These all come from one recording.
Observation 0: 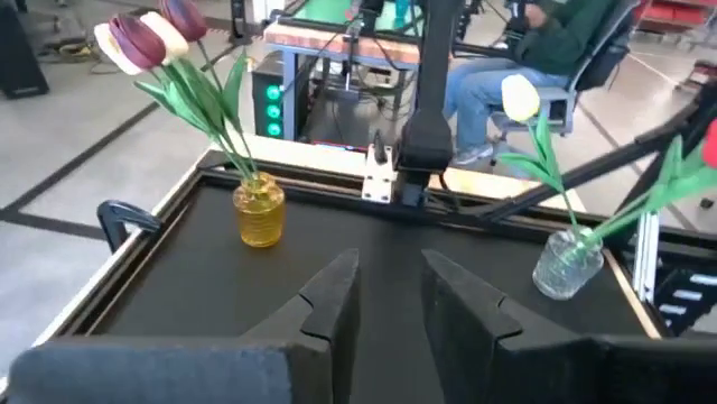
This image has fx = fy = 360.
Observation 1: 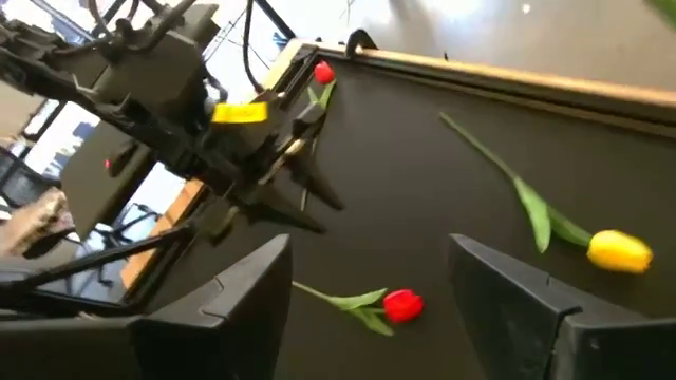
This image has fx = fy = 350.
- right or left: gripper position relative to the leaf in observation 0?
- left
